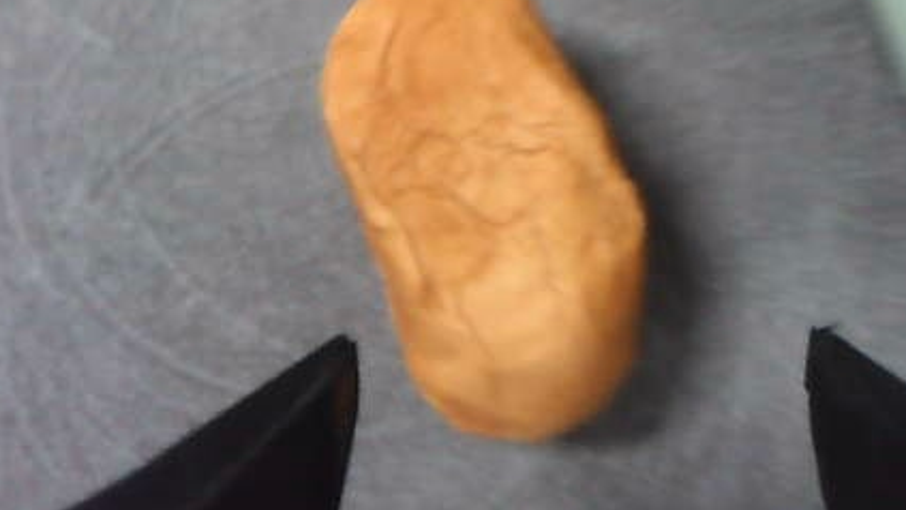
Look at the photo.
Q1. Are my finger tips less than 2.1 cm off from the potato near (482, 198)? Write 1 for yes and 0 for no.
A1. 0

